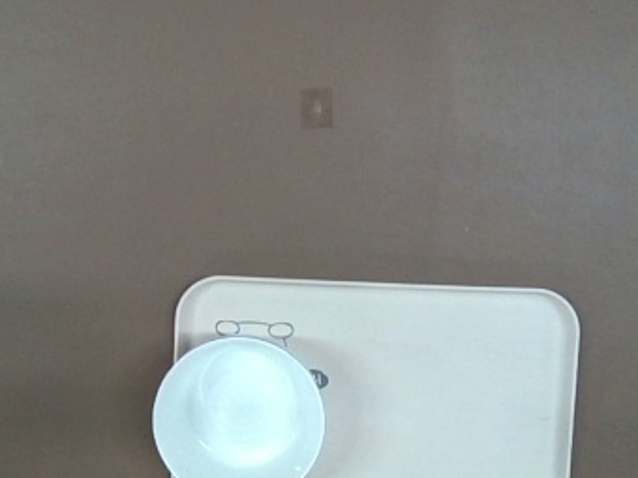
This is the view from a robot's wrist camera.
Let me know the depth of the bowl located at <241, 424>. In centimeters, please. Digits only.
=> 54.1
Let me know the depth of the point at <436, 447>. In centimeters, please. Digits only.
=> 56.5
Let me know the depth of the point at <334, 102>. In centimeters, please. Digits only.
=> 55.0
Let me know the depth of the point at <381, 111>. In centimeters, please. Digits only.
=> 55.1
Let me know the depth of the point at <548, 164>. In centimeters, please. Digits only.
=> 55.8
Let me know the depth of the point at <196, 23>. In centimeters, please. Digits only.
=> 54.2
